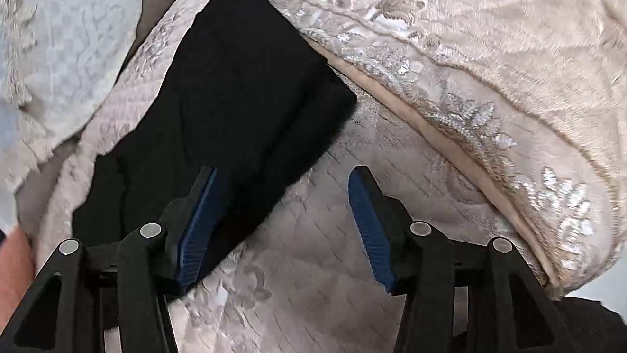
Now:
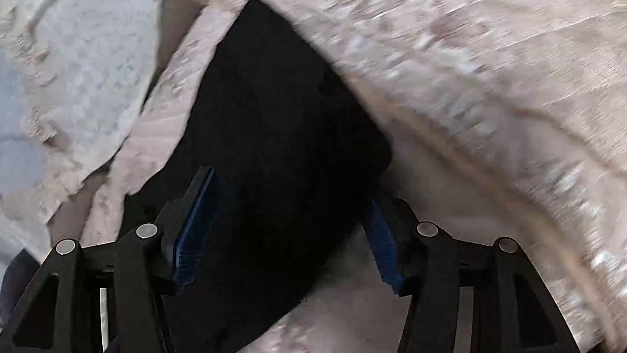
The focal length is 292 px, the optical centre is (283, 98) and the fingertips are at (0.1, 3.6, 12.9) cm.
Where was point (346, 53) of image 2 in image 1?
[309, 23]
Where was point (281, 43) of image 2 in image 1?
[260, 17]
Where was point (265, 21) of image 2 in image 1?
out of view
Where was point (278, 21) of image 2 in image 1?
out of view
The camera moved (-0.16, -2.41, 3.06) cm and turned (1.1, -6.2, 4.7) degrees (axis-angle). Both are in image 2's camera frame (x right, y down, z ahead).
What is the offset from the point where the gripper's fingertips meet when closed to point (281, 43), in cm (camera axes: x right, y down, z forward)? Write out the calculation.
Match in image 1: (260, 17)
Lens distortion: too large to triangulate
Estimated depth: about 18.0 cm
Right of the camera = (x - centre x) * depth / focal length = (281 - 283) * 18.0 / 292 = -0.1 cm
Down from the camera = (y - centre y) * depth / focal length = (43 - 98) * 18.0 / 292 = -3.4 cm
From the fingertips = (right, down, depth) - fingertips = (-0.1, -3.4, 18.0) - (0.1, 3.6, 12.9) = (-0.2, -7.0, 5.1) cm
If I closed now, would that point be between the fingertips? no
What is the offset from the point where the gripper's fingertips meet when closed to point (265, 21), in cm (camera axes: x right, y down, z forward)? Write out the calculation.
Match in image 1: out of view, so can't triangulate
Estimated depth: about 20.1 cm
Right of the camera = (x - centre x) * depth / focal length = (265 - 283) * 20.1 / 292 = -1.2 cm
Down from the camera = (y - centre y) * depth / focal length = (21 - 98) * 20.1 / 292 = -5.3 cm
From the fingertips = (right, down, depth) - fingertips = (-1.2, -5.3, 20.1) - (0.1, 3.6, 12.9) = (-1.3, -8.9, 7.2) cm
If I closed now, would that point be between the fingertips? no
